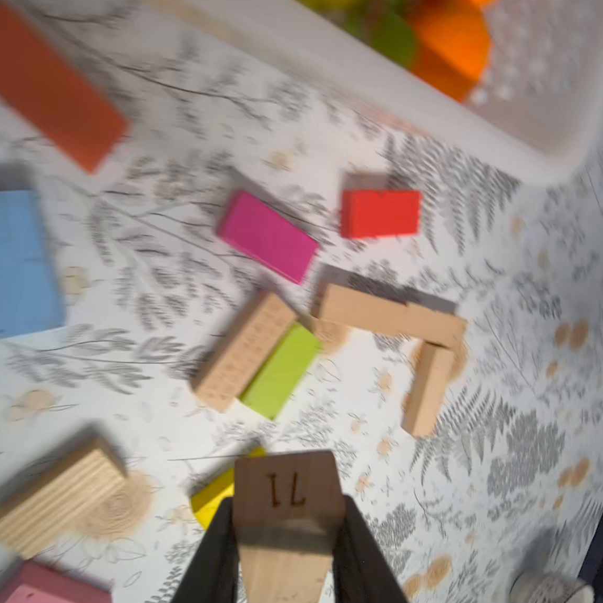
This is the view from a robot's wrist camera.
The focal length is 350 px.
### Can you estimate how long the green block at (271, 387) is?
about 0.059 m

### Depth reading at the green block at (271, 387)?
about 0.230 m

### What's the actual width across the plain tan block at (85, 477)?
about 0.032 m

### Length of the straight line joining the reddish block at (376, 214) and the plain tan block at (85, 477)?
about 0.226 m

